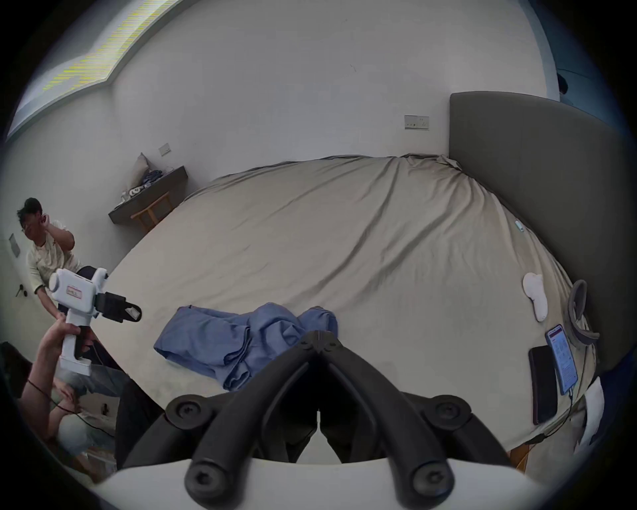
The picture puts the spot at pixel (325, 166) at a depth of 1108 mm.
Going straight from the spot at pixel (202, 296) to the spot at pixel (193, 389) covers 245 mm.
The distance from the spot at pixel (387, 124) to the spot at pixel (410, 217) is 924 mm.
Between the spot at pixel (202, 296) and the spot at pixel (410, 217), the lens is nearest to the spot at pixel (202, 296).
Comparing the spot at pixel (161, 323) with the spot at pixel (297, 364), the nearer to the camera is the spot at pixel (297, 364).
The spot at pixel (387, 124) has a depth from the camera of 1026 mm.
Straight-line distance, the spot at pixel (325, 166) to the spot at pixel (297, 364): 1200 mm.
Seen from the camera, the spot at pixel (193, 389) lies at a depth of 248 mm.
